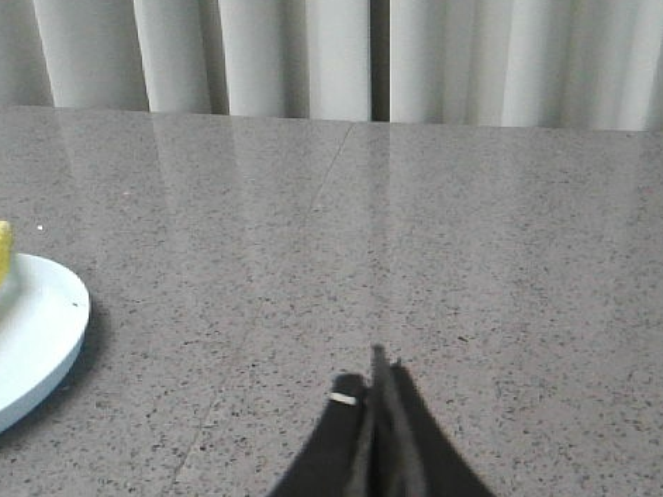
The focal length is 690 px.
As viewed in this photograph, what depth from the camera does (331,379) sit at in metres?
0.368

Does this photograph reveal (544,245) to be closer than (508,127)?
Yes

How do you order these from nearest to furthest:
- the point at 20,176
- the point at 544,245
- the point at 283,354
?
the point at 283,354 < the point at 544,245 < the point at 20,176

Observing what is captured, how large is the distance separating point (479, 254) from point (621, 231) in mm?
112

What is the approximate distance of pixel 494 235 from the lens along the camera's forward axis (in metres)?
0.500

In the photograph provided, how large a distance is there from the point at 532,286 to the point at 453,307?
5.8 centimetres

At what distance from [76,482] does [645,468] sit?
0.829ft

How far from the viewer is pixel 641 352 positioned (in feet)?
1.238

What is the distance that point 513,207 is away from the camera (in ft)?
1.763

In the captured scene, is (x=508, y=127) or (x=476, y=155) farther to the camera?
(x=508, y=127)

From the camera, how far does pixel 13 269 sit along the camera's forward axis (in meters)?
0.452

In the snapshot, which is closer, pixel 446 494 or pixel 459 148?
pixel 446 494

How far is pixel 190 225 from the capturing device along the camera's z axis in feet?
1.732

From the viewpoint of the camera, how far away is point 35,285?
0.440 metres

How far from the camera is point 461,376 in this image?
0.366 m

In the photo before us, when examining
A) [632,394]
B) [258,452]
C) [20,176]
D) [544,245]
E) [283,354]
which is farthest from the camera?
[20,176]

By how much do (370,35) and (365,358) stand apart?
42.0 cm

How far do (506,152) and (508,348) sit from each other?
296 mm

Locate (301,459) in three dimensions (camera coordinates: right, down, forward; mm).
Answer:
(-4, 26, 86)

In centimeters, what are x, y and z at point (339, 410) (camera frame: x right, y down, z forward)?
(0.1, 2.3, 9.8)

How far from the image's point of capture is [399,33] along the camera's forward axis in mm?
689

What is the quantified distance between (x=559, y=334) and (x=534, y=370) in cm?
3.8

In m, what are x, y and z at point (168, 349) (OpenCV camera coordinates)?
(-0.091, 0.057, 0.396)
